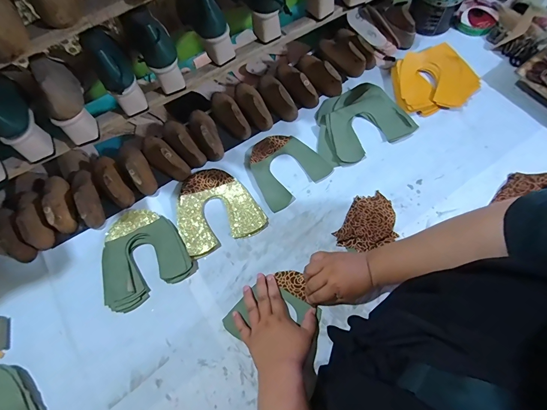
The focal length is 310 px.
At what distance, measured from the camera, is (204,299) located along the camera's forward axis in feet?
1.867

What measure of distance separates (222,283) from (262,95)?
42.1 centimetres

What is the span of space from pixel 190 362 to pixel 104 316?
0.179 m

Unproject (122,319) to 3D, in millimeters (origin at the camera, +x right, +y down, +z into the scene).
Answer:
(-274, 208, 559)

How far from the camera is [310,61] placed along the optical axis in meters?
0.715

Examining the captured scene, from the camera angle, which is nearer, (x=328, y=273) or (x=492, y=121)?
(x=328, y=273)

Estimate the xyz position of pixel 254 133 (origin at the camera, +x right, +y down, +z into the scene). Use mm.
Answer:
(-42, -160, 690)

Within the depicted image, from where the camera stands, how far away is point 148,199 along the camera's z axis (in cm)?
64.9

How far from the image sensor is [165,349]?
54.3 centimetres

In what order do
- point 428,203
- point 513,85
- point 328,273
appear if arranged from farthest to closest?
point 513,85 → point 428,203 → point 328,273

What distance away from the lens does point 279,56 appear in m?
0.942

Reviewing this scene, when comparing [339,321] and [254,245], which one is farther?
[254,245]

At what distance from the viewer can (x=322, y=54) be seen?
73.8 centimetres

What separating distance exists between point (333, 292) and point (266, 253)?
15.4 cm

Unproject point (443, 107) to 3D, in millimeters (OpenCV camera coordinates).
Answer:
(370, -214, 672)

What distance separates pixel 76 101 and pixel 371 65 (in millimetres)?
617

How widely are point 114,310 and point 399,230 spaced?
1.826 ft

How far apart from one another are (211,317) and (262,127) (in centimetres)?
39.9

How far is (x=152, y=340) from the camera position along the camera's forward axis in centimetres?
54.8

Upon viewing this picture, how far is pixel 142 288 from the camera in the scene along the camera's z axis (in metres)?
0.574

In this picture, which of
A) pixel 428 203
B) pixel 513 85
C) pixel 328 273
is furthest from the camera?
pixel 513 85

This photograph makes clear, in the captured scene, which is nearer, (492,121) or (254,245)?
(254,245)

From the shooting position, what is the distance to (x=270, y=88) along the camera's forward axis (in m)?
0.681
